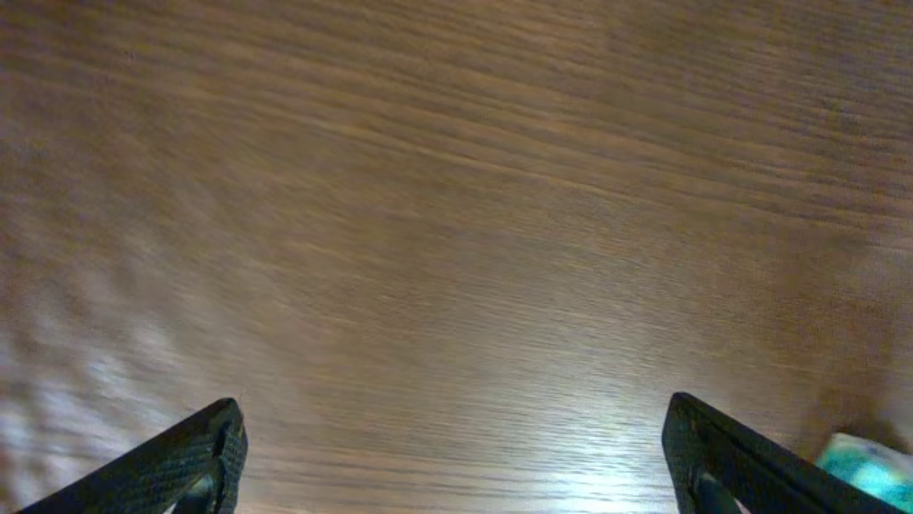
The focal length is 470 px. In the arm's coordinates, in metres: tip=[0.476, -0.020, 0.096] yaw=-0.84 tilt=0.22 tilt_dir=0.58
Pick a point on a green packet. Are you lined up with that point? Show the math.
Green packet: at (866, 464)
Going straight down, the gripper lands at: (447, 279)
Gap right in the picture ≈ 0.199 m
Gap up in the picture ≈ -0.088 m
Picture right, in the arm's axes = (cos(yaw), sin(yaw)) = (cos(-0.84), sin(-0.84)) = (0.667, -0.745)
Picture up, in the arm's axes = (-sin(yaw), cos(yaw)) = (0.745, 0.667)
Move = gap right × picture right + gap up × picture up = 0.199 × (0.667, -0.745) + (-0.088) × (0.745, 0.667) = (0.067, -0.207) m
Target = tip + move = (0.476, -0.020) + (0.067, -0.207) = (0.543, -0.227) m
Distance to move = √(0.067² + (-0.207)²) = 0.218 m
Lined up (within 0.02 m)? 0.218 ≥ 0.02, so no
